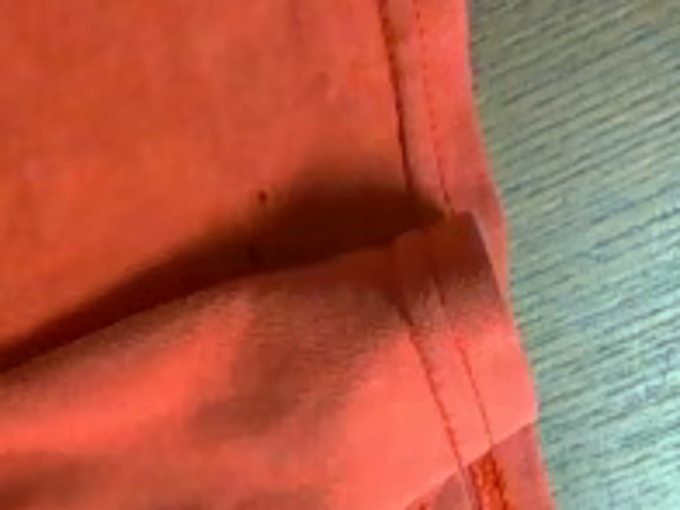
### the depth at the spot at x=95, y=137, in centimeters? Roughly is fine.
20

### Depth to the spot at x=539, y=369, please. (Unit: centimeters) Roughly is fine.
23

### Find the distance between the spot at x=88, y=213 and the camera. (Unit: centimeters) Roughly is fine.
20

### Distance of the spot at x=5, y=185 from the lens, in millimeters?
195

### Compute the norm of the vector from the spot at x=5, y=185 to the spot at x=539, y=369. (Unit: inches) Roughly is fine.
4

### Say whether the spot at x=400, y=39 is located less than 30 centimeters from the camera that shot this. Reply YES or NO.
YES.

